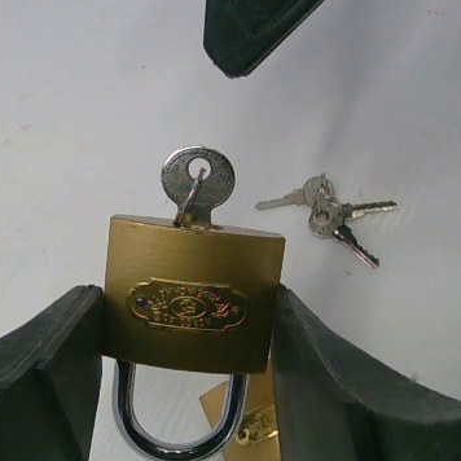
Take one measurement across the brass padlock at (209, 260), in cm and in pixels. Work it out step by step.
Actual span ≈ 4.7 cm
Endpoints: (107, 249), (280, 268)
Span in the image = sqrt((280 - 107)^2 + (268 - 249)^2) = 174 px
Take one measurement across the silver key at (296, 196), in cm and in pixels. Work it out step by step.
Actual span ≈ 4.2 cm
Endpoints: (259, 209), (332, 184)
Span in the image = sqrt((332 - 259)^2 + (209 - 184)^2) = 77 px
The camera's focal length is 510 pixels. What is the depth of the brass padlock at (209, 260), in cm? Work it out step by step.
Depth = focal length * actual span / span in the image = 510 * 4.7 / 174 = 13.8 cm
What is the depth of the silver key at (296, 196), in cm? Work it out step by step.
Depth = focal length * actual span / span in the image = 510 * 4.2 / 77 = 27.8 cm
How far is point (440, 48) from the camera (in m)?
0.303
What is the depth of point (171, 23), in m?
0.372
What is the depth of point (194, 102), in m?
0.332
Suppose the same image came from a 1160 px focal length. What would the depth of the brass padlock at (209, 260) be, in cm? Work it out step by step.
Depth = focal length * actual span / span in the image = 1160 * 4.7 / 174 = 31.3 cm
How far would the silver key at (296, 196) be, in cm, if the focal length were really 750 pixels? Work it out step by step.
Depth = focal length * actual span / span in the image = 750 * 4.2 / 77 = 40.9 cm
